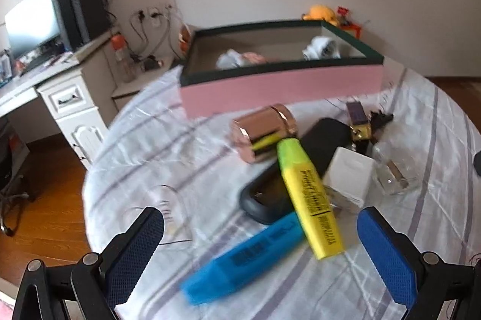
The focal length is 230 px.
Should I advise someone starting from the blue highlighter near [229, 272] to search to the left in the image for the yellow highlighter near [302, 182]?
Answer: no
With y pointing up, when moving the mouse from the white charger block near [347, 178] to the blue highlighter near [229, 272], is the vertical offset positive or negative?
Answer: negative
